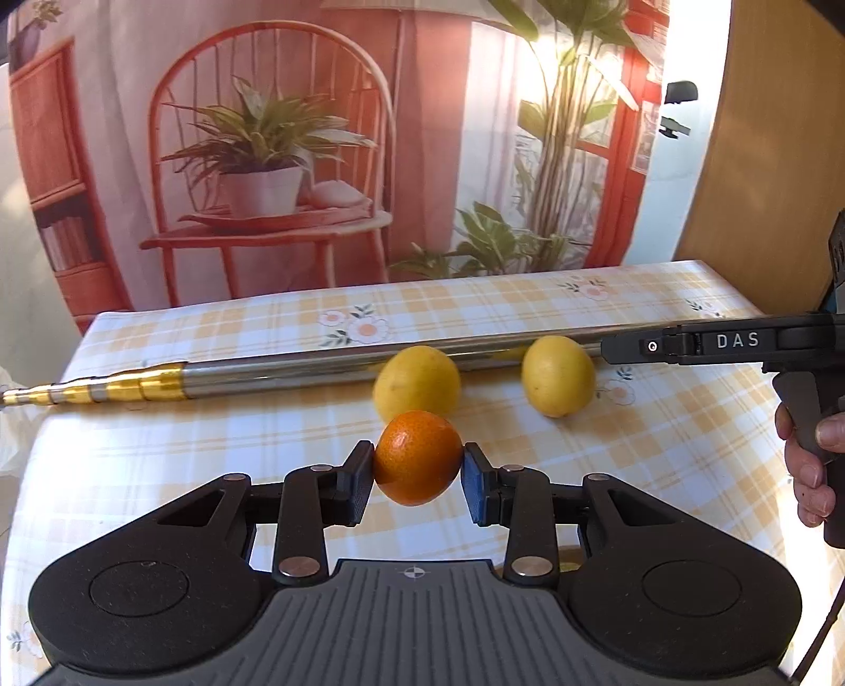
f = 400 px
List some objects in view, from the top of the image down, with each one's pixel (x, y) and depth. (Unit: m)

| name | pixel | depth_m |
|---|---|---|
| green potted plant | [579, 92] | 0.512 |
| green potted plant | [261, 151] | 0.529 |
| green potted plant | [490, 246] | 0.709 |
| metal rod | [179, 380] | 0.262 |

